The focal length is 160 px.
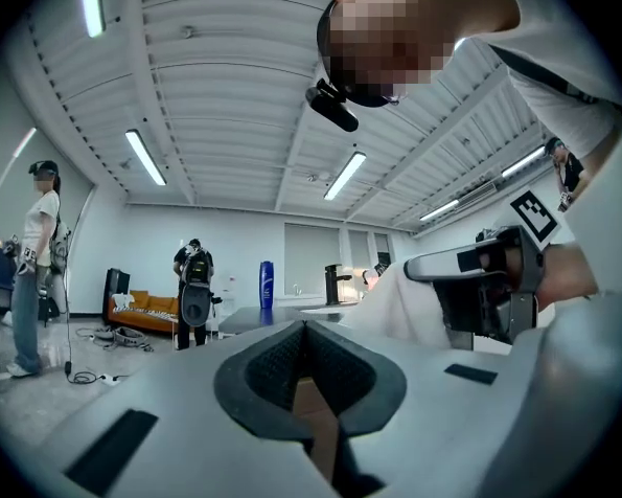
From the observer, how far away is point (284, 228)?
3.897 m

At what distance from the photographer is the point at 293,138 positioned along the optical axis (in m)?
1.946

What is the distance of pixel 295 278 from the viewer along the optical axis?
364.5 cm

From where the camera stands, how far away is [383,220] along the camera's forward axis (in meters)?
4.802

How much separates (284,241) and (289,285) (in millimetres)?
1066

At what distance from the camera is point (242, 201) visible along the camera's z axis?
3473 mm

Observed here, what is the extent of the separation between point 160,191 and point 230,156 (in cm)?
221.6

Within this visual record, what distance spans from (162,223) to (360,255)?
5.231 meters

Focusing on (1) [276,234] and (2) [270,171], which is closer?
(2) [270,171]

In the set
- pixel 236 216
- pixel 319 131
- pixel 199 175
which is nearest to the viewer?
pixel 319 131

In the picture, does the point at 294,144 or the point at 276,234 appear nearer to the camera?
the point at 294,144

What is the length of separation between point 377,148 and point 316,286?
3181 millimetres

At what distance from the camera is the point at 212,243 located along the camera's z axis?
313.8cm

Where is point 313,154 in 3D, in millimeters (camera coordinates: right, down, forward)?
(46, -1596, 2401)

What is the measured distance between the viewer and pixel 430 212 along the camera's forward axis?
3785 mm

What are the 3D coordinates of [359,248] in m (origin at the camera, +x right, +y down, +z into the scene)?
(1.415, -0.012, 4.532)

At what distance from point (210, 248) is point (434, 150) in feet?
16.108

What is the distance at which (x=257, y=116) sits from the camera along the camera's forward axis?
1645 millimetres

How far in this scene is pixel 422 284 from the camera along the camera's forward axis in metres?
0.146

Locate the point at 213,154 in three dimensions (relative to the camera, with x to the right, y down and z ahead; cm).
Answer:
(-161.8, -158.5, 211.1)

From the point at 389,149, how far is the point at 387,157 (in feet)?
0.650

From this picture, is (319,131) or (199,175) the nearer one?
(319,131)

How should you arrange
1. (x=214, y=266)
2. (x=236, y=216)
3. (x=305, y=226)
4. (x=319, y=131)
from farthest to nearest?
(x=305, y=226) → (x=236, y=216) → (x=214, y=266) → (x=319, y=131)
